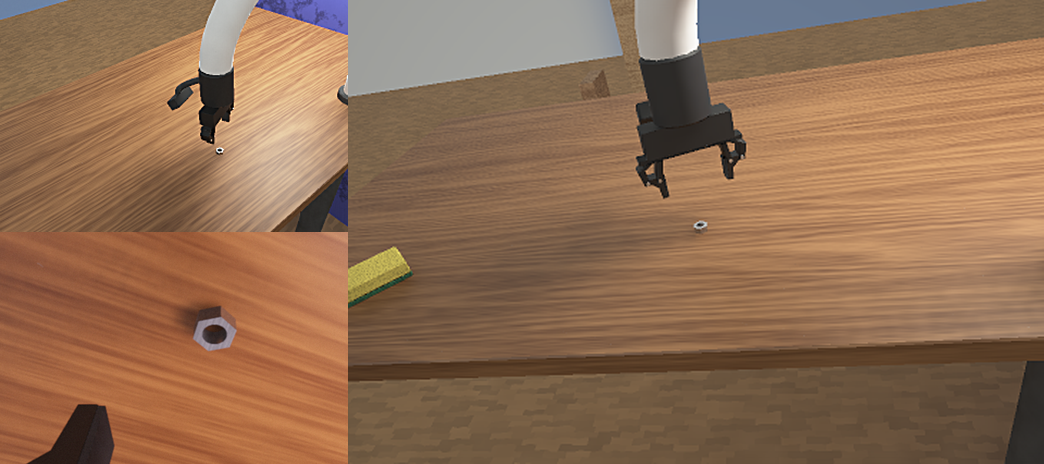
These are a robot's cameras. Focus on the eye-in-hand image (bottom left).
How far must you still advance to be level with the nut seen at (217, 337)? about 57 millimeters
